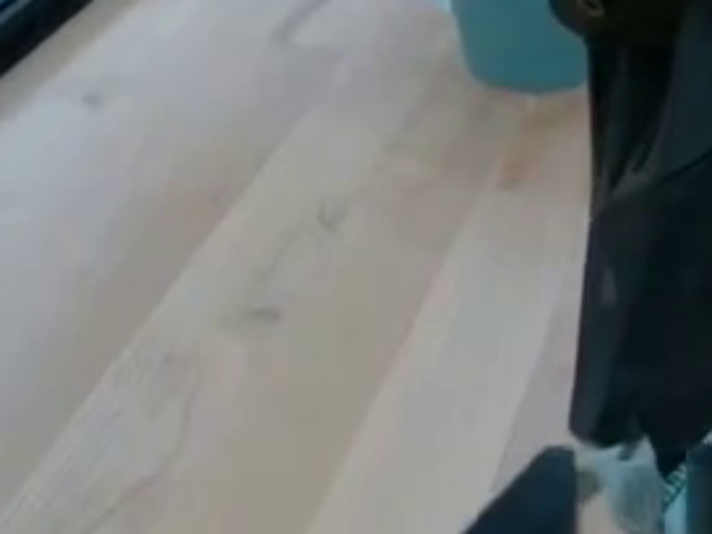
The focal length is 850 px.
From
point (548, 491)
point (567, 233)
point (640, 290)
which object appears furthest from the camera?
point (567, 233)

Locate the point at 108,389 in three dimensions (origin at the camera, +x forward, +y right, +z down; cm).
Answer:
(30.5, -8.0, 4.2)

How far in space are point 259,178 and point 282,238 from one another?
4.0cm

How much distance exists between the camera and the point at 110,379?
30.7 centimetres

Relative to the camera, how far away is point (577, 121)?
0.358m

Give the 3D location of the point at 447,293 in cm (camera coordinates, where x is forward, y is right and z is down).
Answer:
(30.4, 3.3, 0.9)

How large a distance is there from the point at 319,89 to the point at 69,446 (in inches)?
7.67

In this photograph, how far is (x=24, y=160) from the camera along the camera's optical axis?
0.407 meters

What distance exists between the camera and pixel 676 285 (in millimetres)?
108

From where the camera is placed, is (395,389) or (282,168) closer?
(395,389)

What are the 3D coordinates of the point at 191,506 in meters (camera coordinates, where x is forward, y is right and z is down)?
(0.265, -0.048, 0.072)

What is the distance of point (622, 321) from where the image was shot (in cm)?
10.8

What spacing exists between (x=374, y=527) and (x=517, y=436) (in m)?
0.051

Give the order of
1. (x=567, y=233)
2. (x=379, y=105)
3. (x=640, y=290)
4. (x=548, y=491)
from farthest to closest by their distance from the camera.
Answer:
1. (x=379, y=105)
2. (x=567, y=233)
3. (x=640, y=290)
4. (x=548, y=491)

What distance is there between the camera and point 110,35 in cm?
47.2

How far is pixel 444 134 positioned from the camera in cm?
36.7

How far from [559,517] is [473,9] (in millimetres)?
314

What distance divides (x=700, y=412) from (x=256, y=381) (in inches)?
7.98

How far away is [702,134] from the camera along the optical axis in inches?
4.18

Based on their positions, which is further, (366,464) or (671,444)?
(366,464)

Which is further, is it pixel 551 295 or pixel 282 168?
pixel 282 168

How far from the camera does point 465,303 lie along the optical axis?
0.298 m
